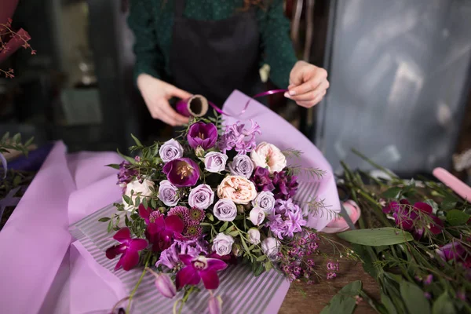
Prompt: the ribbon spool near (193, 107), width
Use a full sentence.
Response: The real width of the ribbon spool near (193, 107) is roughly 41 millimetres.

Prompt: wondering how long the ribbon spool near (193, 107) is
Use a full sentence.
Response: The longest side of the ribbon spool near (193, 107) is approximately 67 millimetres.

Prompt: Need to know how long the green leaf near (377, 236) is before moving on. Use a full sentence.
Response: The longest measurement of the green leaf near (377, 236) is around 112 millimetres.

Prompt: The ribbon spool near (193, 107) or the green leaf near (377, 236): which one is farther away from the camera? Use a full sentence.
Response: Comparing how far the ribbon spool near (193, 107) and the green leaf near (377, 236) are from the camera, the farther is the ribbon spool.

